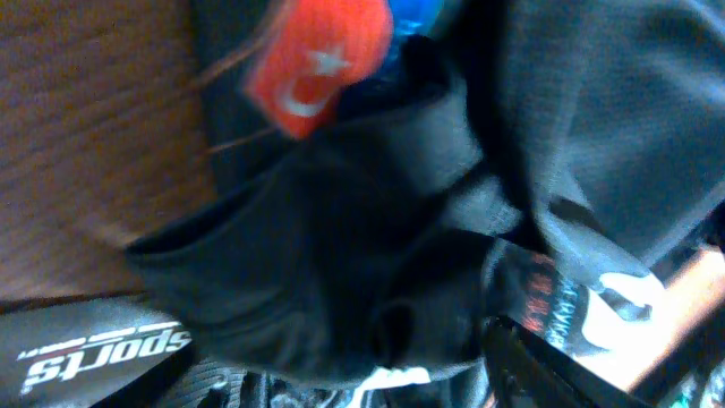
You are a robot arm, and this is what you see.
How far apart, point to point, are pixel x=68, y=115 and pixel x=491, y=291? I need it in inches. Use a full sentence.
distance from pixel x=68, y=115 to pixel x=491, y=291 is roughly 4 inches
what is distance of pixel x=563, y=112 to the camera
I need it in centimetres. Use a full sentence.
Measured from the camera, pixel x=563, y=112 is 7 centimetres away.
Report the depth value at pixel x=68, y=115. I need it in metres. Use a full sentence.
The z-distance from the camera to pixel x=68, y=115 is 0.06 metres.
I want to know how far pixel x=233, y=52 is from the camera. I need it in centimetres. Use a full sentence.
From the lens, pixel x=233, y=52 is about 7 centimetres away.
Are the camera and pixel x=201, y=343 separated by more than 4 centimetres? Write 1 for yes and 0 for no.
1
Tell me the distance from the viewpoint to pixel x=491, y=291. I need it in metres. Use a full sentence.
The camera is separated from pixel x=491, y=291 by 0.09 metres.
